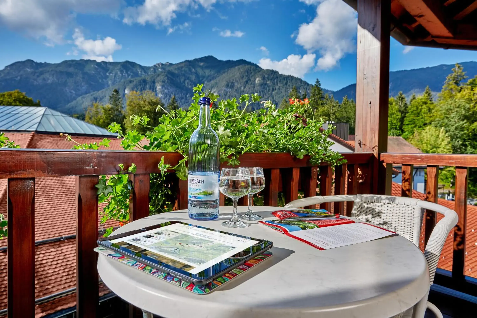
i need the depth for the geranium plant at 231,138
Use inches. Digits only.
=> 44.3
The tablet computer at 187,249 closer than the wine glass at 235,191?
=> yes
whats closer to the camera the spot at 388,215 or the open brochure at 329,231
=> open brochure at 329,231
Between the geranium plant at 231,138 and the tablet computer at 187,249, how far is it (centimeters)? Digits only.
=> 61.6
